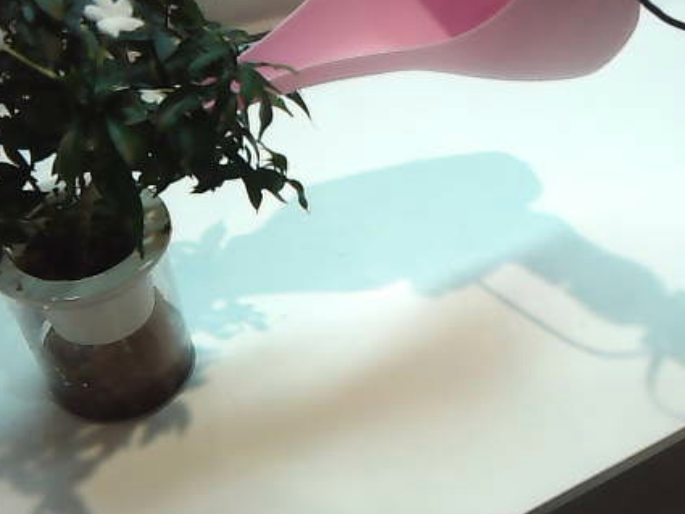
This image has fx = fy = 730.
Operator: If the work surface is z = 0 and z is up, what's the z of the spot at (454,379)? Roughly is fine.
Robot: Approx. 0 mm
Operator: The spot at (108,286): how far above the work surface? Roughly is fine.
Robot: Approx. 134 mm
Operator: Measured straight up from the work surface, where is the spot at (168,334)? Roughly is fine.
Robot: Approx. 46 mm
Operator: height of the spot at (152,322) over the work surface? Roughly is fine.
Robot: Approx. 66 mm
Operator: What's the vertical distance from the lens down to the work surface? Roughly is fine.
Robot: Approx. 459 mm
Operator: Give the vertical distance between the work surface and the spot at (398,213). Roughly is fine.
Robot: Approx. 0 mm
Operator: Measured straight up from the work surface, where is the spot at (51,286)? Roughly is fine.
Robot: Approx. 138 mm
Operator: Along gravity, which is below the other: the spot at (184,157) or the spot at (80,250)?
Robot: The spot at (80,250)
